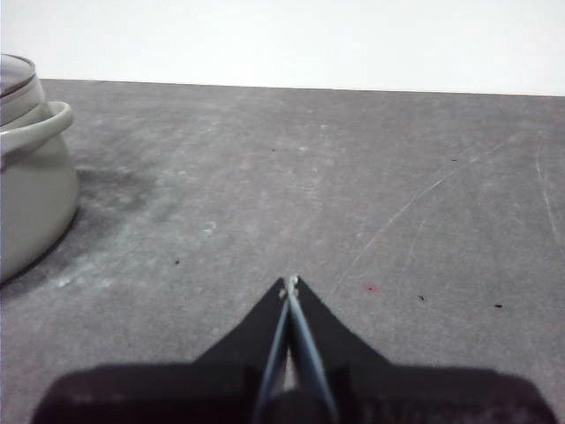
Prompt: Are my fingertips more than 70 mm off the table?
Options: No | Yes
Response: Yes

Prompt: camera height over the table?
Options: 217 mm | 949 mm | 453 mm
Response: 217 mm

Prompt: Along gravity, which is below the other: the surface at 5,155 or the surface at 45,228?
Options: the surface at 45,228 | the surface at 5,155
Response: the surface at 45,228

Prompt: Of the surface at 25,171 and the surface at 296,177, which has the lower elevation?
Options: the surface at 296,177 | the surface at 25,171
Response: the surface at 296,177

